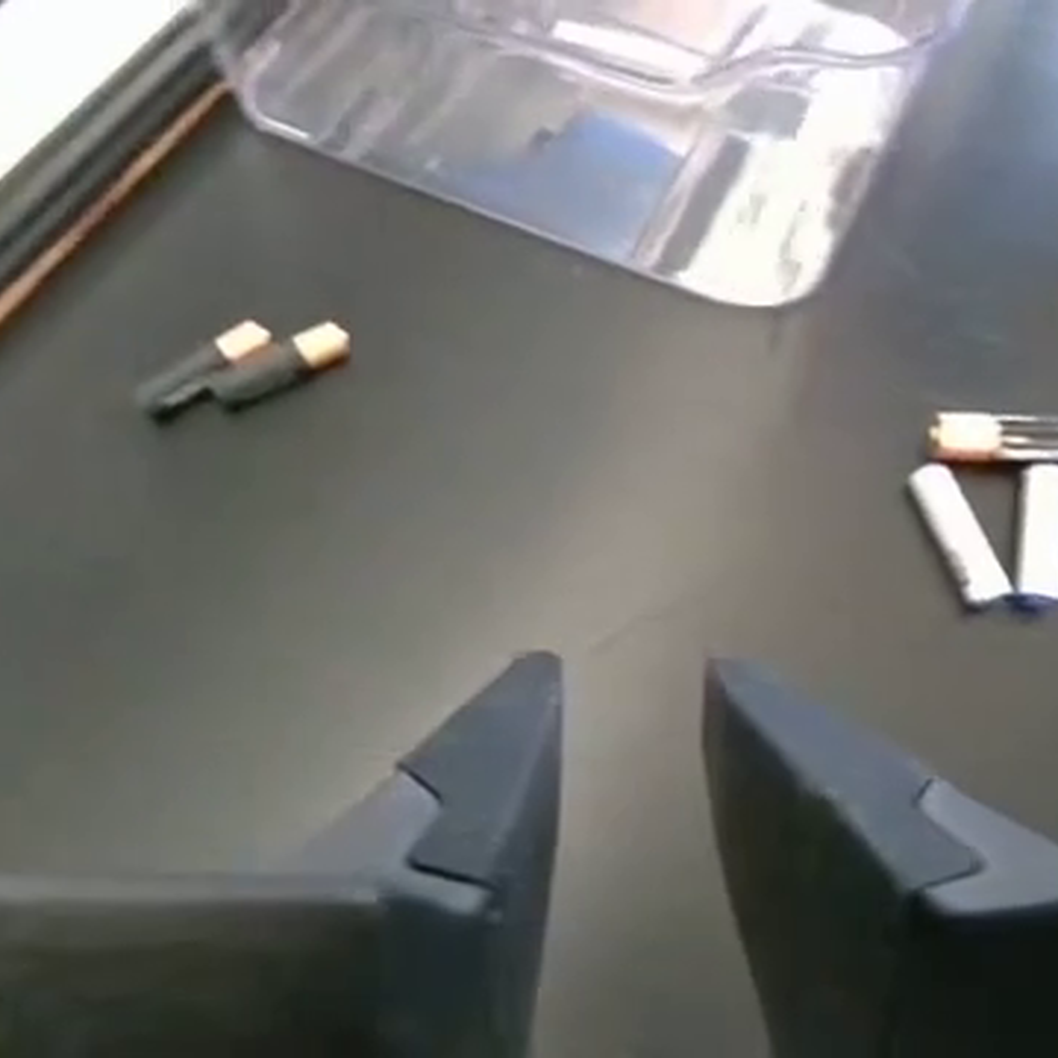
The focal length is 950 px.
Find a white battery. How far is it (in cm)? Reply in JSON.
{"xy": [944, 509], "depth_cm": 27.7}
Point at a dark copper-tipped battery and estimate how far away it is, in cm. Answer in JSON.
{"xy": [286, 362], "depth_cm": 30.7}
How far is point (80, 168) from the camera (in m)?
0.334
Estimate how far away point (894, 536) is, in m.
0.281
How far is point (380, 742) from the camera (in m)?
0.260
